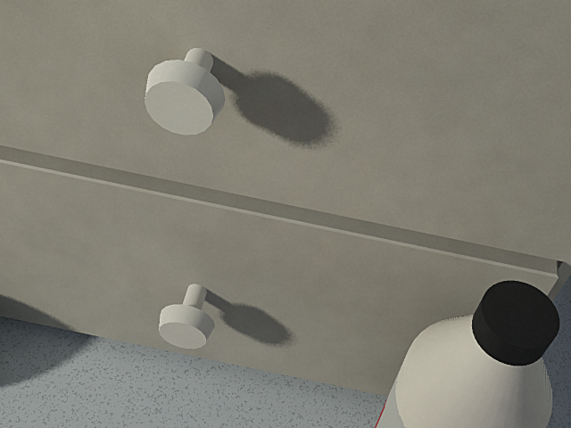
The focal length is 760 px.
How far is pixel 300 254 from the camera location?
0.355m

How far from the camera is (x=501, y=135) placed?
27.8 cm

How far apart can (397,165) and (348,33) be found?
64 millimetres

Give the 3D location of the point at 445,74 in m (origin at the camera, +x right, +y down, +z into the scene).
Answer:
(0.056, -0.049, 0.262)

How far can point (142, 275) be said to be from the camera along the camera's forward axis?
1.289ft

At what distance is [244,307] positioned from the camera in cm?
39.7

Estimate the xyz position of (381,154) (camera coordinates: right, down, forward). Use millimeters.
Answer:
(38, -23, 297)

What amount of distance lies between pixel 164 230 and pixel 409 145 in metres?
0.131

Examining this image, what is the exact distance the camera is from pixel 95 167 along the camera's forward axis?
347 mm

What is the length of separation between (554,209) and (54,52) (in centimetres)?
20.5

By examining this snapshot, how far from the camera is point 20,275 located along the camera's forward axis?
0.415m

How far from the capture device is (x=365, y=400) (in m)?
0.447

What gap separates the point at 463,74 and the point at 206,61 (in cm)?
9.1

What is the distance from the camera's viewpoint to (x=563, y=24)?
0.239 m

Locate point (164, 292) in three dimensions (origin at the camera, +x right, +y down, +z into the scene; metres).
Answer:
(-0.063, 0.041, 0.400)

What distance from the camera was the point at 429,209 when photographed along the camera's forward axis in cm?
31.5
